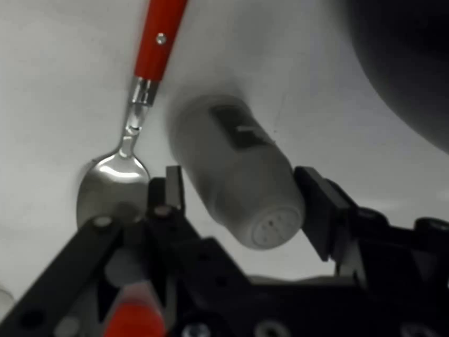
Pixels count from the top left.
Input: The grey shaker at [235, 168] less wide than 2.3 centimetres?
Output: no
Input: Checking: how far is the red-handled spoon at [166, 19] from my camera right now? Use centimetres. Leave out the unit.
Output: 16.3
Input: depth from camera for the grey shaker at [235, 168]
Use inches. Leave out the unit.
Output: 6.0
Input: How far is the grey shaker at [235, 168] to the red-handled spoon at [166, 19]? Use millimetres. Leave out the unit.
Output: 69
